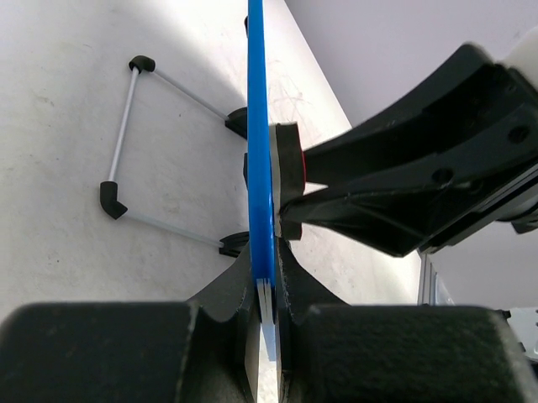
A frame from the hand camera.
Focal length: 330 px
Operator: tool tip to the blue strip @ (261, 186), distance please
[m]
Robot: 0.063
